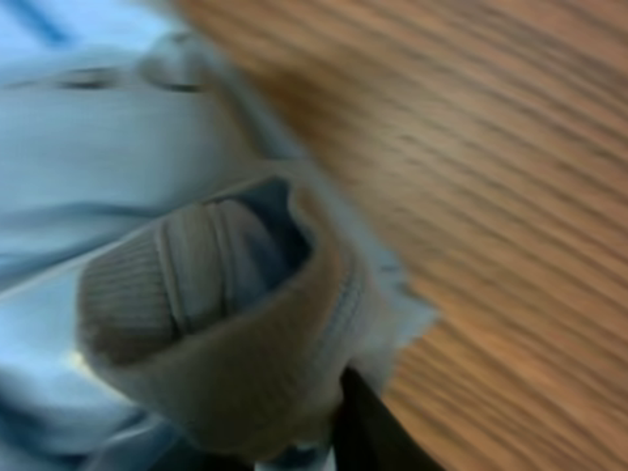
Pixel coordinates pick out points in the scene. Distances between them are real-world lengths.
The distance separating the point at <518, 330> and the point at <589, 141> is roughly 0.066 metres.
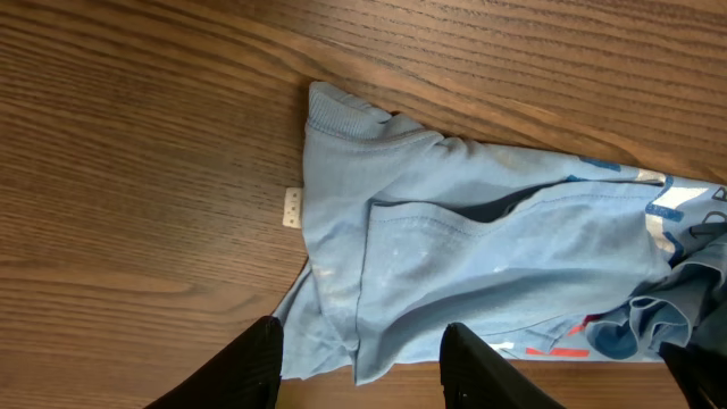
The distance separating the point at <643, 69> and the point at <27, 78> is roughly 0.308 metres.
